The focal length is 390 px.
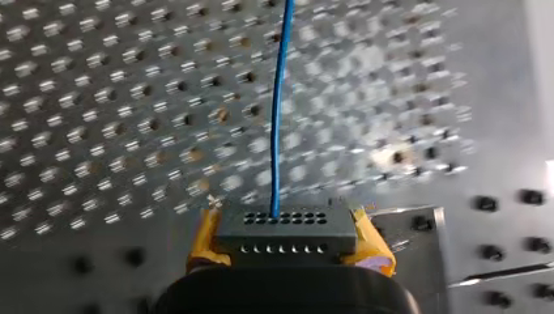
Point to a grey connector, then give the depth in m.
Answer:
(288, 229), 0.116 m

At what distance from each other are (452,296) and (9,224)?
26.2cm

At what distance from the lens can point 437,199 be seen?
0.777ft

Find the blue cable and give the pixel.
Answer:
(277,131)

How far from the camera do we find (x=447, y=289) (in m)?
0.237

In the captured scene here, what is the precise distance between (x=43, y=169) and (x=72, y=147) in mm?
21

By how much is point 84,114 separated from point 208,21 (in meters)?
0.088

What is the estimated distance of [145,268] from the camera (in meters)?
0.231

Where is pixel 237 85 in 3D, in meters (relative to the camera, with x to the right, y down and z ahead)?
(-0.024, -0.047, 0.227)

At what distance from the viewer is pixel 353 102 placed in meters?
0.231

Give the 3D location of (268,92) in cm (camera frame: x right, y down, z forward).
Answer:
(-0.6, -4.4, 22.8)

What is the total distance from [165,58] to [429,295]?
0.207m

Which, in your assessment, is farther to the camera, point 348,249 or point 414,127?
point 414,127

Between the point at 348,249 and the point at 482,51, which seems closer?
the point at 348,249

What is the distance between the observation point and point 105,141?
0.737ft

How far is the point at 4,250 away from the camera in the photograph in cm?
22.6

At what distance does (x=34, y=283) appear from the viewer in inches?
8.98

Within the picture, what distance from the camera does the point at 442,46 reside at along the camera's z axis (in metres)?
0.232
